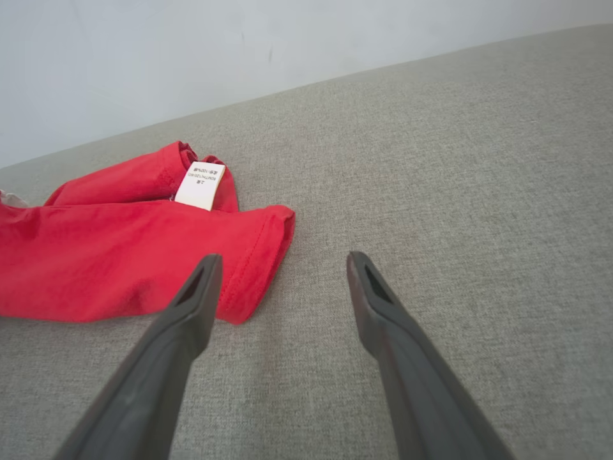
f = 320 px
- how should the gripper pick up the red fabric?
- pinch a raised fold and lift gently
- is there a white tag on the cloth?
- yes, there's a white tag with printing on it.
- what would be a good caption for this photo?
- a gripper reaches over a grey surface with some bright fabric lying on it.
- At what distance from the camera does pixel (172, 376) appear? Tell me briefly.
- Estimated at 6.7 centimeters.
